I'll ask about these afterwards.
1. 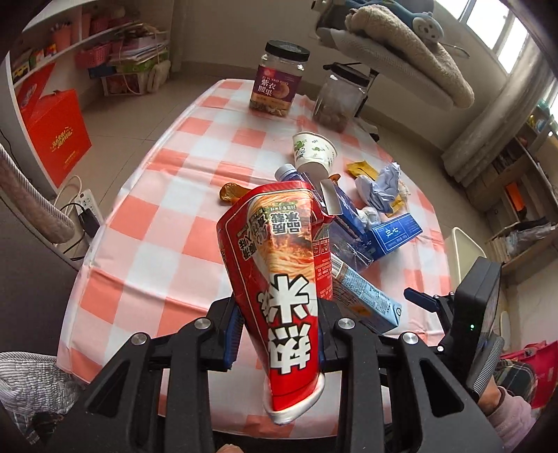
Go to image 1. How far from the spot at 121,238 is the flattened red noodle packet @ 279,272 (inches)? 9.8 inches
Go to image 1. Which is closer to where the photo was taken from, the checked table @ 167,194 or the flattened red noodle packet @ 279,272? The flattened red noodle packet
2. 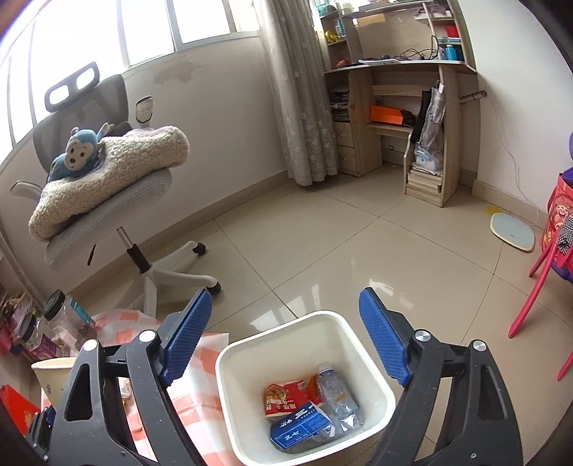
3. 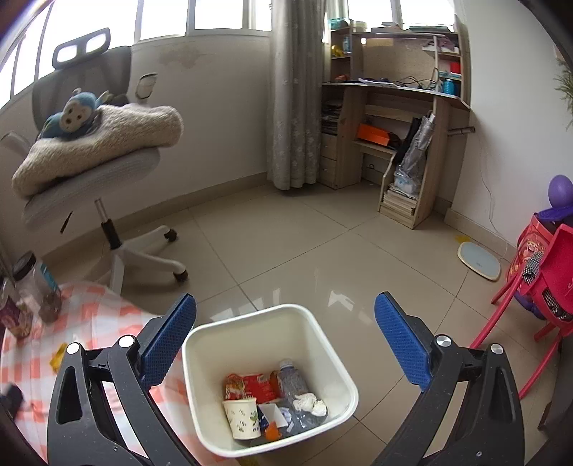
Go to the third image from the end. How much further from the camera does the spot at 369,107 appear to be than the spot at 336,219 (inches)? 35.8 inches
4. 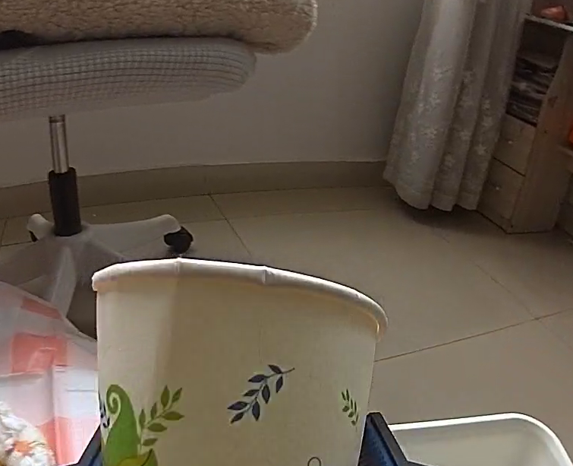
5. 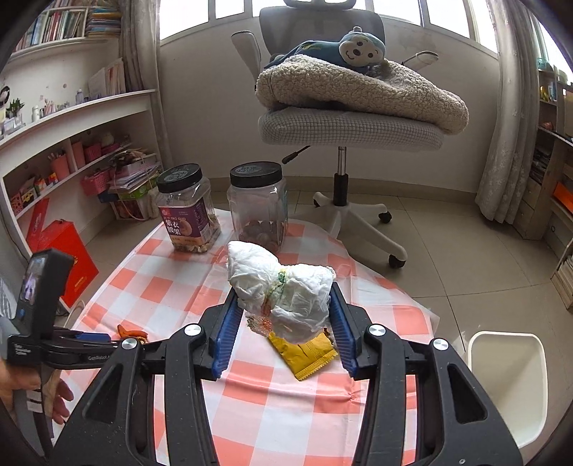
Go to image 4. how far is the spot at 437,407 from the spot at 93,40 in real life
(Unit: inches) 29.3 inches
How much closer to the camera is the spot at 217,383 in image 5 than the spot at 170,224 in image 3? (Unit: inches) 35.3 inches
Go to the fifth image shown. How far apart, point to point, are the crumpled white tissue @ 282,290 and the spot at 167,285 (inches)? 13.7 inches
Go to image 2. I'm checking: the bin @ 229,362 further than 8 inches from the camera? Yes
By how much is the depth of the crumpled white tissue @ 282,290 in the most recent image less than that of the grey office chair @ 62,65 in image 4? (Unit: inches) 12.3 inches
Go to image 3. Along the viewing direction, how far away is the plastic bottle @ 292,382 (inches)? 16.6 inches
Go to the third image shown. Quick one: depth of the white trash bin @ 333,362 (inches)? 11.0 inches
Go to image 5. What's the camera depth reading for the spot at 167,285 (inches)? 14.3 inches
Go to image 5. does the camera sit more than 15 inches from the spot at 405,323 No
